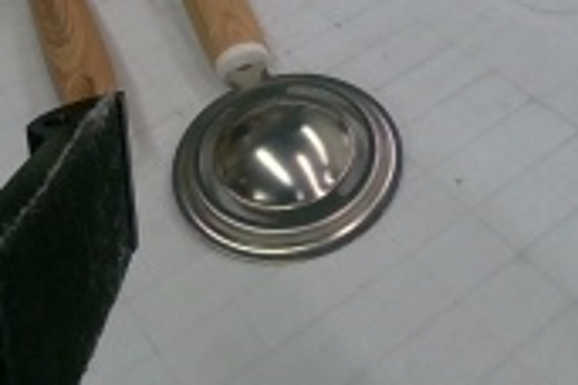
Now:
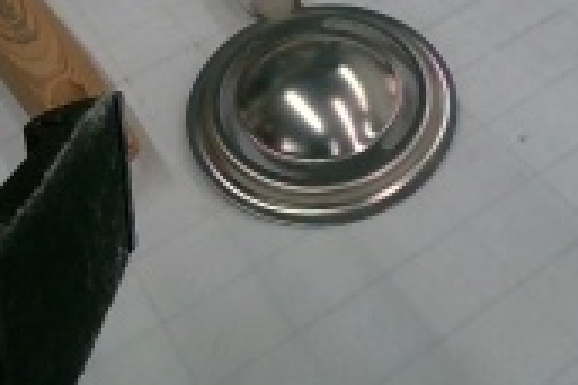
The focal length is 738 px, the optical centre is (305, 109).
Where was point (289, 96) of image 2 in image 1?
[259, 153]
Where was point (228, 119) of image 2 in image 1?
[207, 175]
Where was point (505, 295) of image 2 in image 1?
[444, 312]
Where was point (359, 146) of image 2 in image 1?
[320, 193]
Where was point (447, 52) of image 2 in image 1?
[394, 110]
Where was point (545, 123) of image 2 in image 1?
[478, 166]
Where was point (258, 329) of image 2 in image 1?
[238, 351]
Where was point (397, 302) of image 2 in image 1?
[354, 322]
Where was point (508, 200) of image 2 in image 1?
[447, 233]
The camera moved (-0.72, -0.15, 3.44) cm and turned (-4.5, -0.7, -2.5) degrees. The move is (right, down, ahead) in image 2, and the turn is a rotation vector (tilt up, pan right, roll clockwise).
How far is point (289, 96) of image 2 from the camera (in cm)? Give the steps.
Match in image 1: (259, 153)
Lens distortion: small
With the camera's turn undone = (259, 153) rotated by (4.5, 0.7, 2.5) degrees = (268, 93)
Disparity in x = 268 - 289 = -21 px
Pixels from centre = 268 - 305 = -37 px
Depth = (focal length · move right - pixels from centre · move ahead) / disparity = (738 · (-0.72) - (-37) · 3.44) / (-21) = (-531.36 - (-127.28)) / (-21) = -404.08 / (-21) = 19.2 cm
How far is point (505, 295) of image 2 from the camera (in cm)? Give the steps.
Match in image 1: (444, 312)
Lens distortion: small
With the camera's turn undone = (444, 312) rotated by (4.5, 0.7, 2.5) degrees = (443, 257)
Disparity in x = 443 - 505 = -62 px
Pixels from centre = 443 - 305 = 138 px
Depth = (focal length · move right - pixels from centre · move ahead) / disparity = (738 · (-0.72) - 138 · 3.44) / (-62) = (-531.36 - 474.72) / (-62) = -1006.08 / (-62) = 16.2 cm
